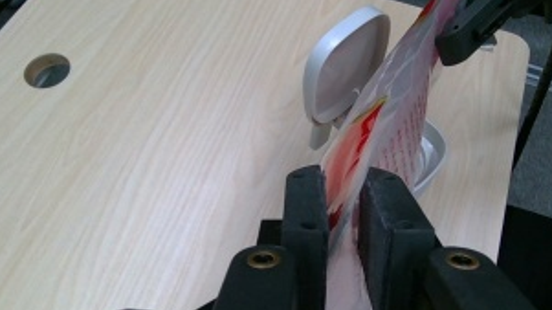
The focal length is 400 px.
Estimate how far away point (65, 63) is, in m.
0.454
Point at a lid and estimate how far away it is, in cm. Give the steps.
Pixel: (349, 50)
Edge pixels: (307, 114), (378, 9)
Apparent size = sqrt((378 - 307)^2 + (114 - 9)^2) = 127 px
Real size: about 8.0 cm
Depth = focal length * real size / apparent size = 400 * 8.0 / 127 = 25.2 cm
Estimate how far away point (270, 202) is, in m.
0.389
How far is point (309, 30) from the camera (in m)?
0.481
